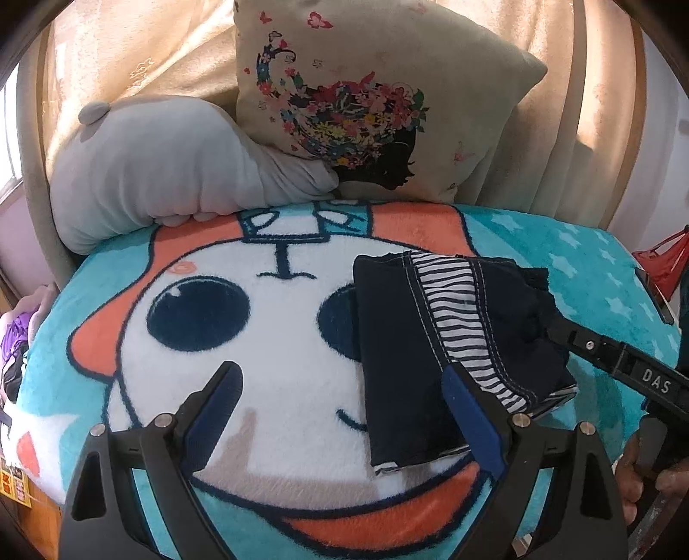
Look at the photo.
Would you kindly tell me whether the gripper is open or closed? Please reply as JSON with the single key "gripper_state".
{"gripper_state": "open"}

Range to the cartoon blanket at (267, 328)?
20.3 cm

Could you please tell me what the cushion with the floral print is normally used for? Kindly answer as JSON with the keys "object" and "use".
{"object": "floral cushion", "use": "resting or leaning against for comfort, and decorating a bed or sofa"}

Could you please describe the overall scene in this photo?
A folded dark garment with a striped panel lies on a turquoise blanket printed with a large cartoon face. Behind it are a plump grey plush pillow and a light cushion with a colourful floral design, set in front of beige curtains. The dark jaws of a gripper reach in from the bottom of the view.

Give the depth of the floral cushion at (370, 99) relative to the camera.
21.6 cm

